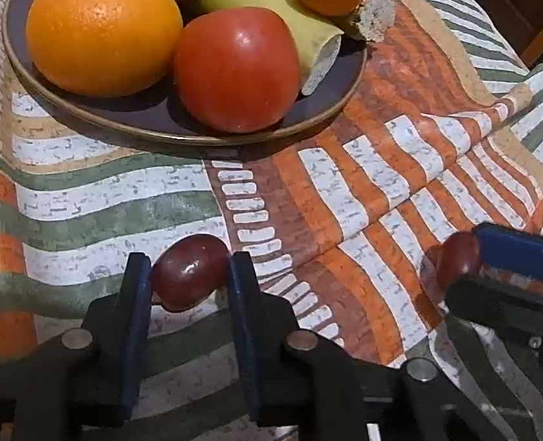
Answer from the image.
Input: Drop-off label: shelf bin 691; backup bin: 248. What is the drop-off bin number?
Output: The drop-off bin number is 691.
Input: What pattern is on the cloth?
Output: The cloth has stripes in orange, green and off-white.
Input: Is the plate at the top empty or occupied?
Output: Occupied
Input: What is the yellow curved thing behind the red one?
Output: Banana
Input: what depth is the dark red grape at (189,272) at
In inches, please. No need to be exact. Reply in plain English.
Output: Estimated at 4 in.
